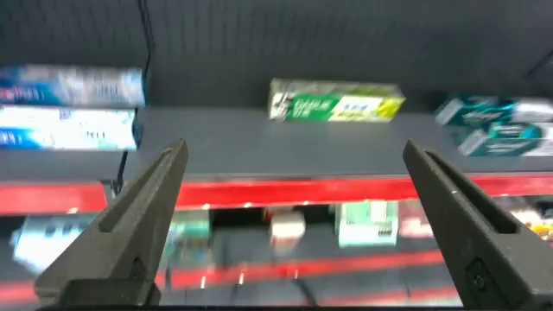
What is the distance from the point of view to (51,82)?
1.327 ft

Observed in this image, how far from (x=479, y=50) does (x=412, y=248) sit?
21.45 inches

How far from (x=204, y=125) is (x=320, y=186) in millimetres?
197

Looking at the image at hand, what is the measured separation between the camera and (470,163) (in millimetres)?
464

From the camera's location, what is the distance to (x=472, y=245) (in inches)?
3.27

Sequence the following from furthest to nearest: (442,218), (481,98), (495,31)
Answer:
(495,31), (481,98), (442,218)

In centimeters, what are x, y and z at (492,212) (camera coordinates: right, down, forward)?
(6.6, 1.6, 8.6)

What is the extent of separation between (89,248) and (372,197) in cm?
42.6

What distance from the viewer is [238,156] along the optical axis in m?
0.40

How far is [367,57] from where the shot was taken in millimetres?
606

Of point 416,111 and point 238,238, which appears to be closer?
point 416,111

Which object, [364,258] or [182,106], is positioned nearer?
[182,106]

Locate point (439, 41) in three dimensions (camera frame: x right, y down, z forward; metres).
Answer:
(0.351, -0.255, 0.601)

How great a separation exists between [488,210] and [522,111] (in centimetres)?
57.5

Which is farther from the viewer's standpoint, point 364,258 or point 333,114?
point 364,258

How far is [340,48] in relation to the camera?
58.2 centimetres

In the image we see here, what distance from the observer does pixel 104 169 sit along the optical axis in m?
0.37

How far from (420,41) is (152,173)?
657 millimetres

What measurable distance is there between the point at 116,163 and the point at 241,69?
0.909 feet

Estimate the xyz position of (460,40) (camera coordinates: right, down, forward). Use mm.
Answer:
(398, -261, 606)

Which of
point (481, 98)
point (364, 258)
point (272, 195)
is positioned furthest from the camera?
point (364, 258)

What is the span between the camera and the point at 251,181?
383 mm

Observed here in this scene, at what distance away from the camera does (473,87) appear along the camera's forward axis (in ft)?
2.02
